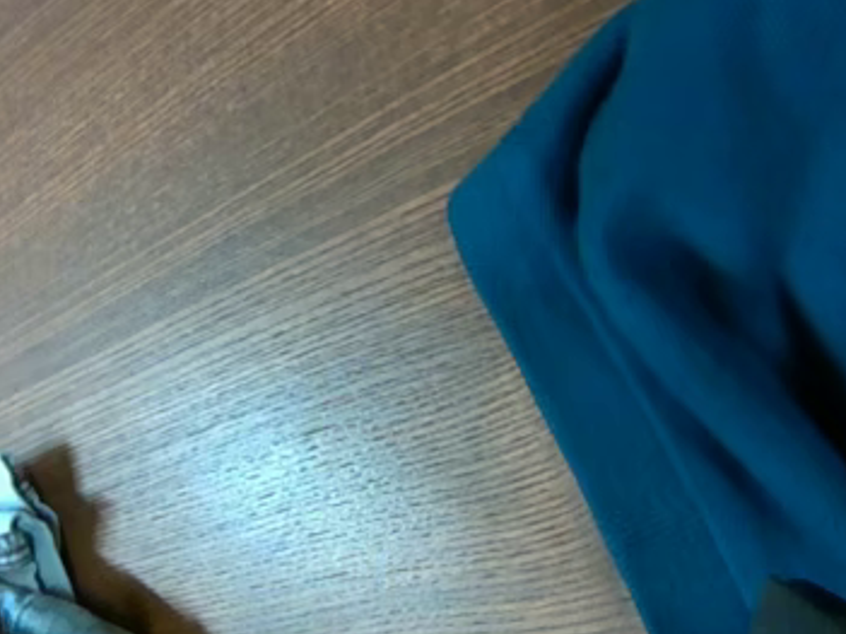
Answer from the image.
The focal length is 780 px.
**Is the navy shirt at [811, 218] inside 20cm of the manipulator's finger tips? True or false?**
true

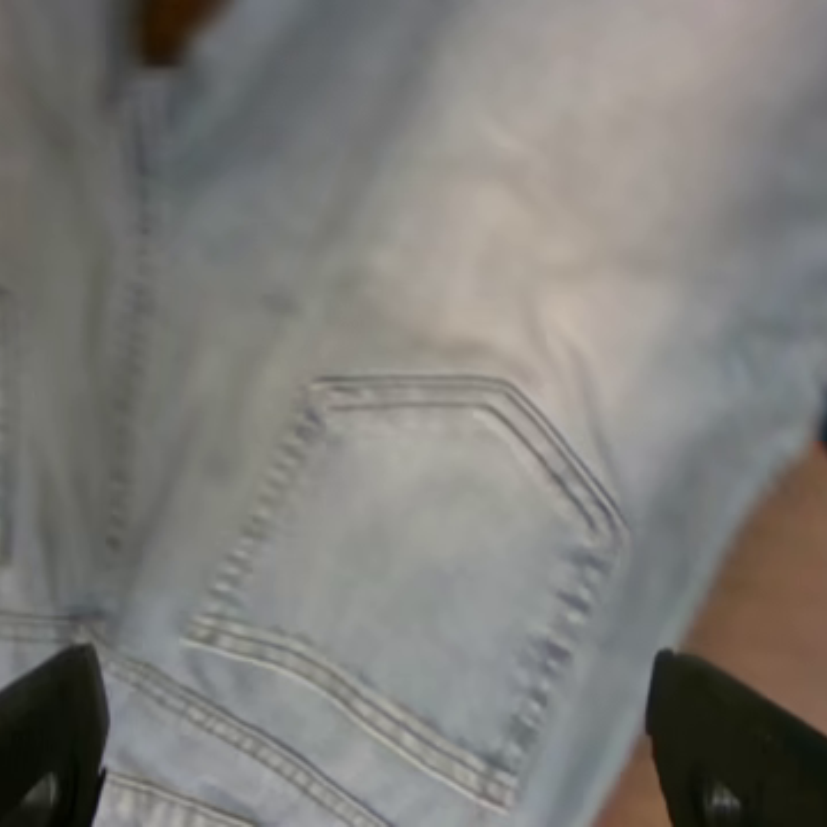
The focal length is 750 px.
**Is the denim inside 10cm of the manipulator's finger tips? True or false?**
false

